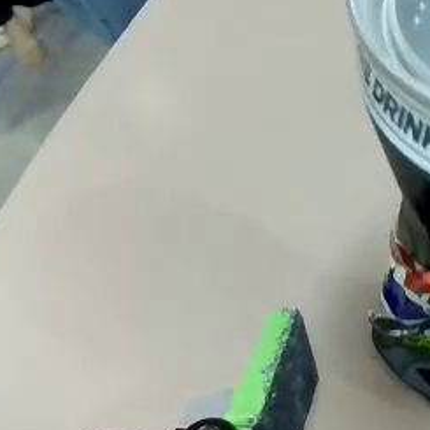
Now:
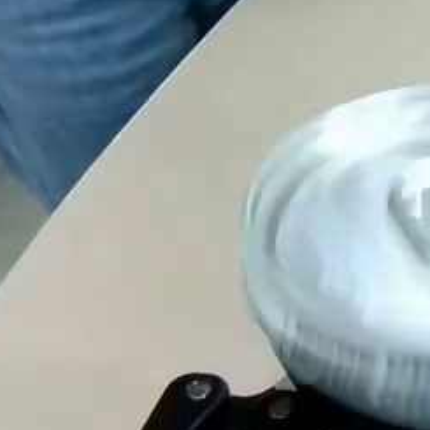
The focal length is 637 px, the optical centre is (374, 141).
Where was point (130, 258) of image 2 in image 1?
[195, 77]
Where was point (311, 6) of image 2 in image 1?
out of view
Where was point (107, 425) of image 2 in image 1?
[171, 252]
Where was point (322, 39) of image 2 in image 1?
out of view
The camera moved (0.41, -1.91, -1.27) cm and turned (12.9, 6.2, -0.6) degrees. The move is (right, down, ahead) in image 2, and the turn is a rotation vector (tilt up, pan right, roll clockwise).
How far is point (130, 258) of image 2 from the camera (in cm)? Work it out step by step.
Same point in image 1: (195, 77)
Lens distortion: too large to triangulate
Estimated depth ≈ 23.0 cm
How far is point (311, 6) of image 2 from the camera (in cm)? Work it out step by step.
Same point in image 1: out of view, so can't triangulate
Estimated depth ≈ 33.7 cm
